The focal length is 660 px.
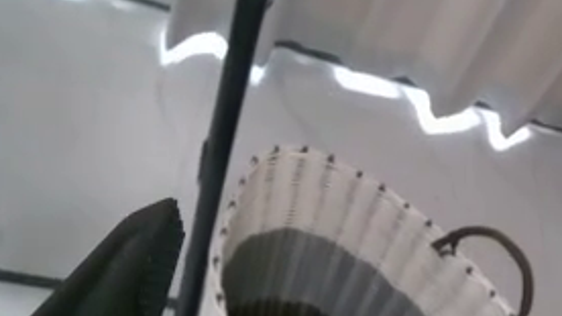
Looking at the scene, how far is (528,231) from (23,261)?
1044 millimetres

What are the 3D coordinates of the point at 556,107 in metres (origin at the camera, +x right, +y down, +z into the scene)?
(0.665, -0.127, 1.537)

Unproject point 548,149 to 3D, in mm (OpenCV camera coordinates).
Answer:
(668, -25, 1586)

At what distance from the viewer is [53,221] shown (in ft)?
3.84

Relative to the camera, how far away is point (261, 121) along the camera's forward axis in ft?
4.55

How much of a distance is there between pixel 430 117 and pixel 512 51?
9.56 inches

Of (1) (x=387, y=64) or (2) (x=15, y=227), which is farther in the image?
(1) (x=387, y=64)

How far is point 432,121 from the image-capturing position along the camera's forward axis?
1.54m

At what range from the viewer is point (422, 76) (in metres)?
1.52

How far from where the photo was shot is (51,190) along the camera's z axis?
47.09 inches

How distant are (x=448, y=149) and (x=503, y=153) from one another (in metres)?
0.15

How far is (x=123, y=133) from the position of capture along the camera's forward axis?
128.2cm

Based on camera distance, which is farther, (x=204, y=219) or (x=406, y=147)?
(x=406, y=147)

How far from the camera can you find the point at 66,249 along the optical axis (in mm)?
1153

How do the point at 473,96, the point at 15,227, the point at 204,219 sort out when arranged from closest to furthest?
the point at 204,219 < the point at 15,227 < the point at 473,96

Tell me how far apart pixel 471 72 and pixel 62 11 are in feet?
2.79

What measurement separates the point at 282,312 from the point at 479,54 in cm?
73.5

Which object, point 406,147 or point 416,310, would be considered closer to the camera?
point 416,310

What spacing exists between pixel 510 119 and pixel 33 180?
104.5 centimetres

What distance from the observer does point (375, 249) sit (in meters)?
0.90

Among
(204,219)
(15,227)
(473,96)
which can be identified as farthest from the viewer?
(473,96)

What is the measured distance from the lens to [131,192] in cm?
123.1

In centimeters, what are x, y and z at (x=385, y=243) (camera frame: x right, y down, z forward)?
(14.0, 11.5, 87.3)
